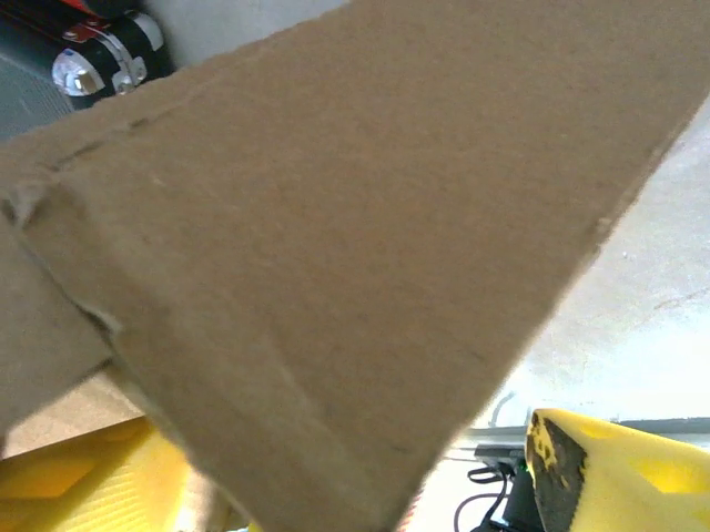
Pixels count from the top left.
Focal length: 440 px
depth at the spot at (x=679, y=398) (mm) ... 258
lens-to-spot at (x=709, y=283) distance (mm) ... 189
the spot at (x=284, y=24) to the spot at (x=707, y=160) straight line (mm) ... 178
measured depth of the spot at (x=284, y=24) (mm) ... 199
depth at the spot at (x=627, y=283) (mm) ... 212
the spot at (x=67, y=79) or the spot at (x=707, y=160) in front ... spot at (x=707, y=160)
3D dist the spot at (x=709, y=283) to the spot at (x=627, y=283) (mm) ... 32
lens-to-spot at (x=630, y=249) distance (mm) ... 196
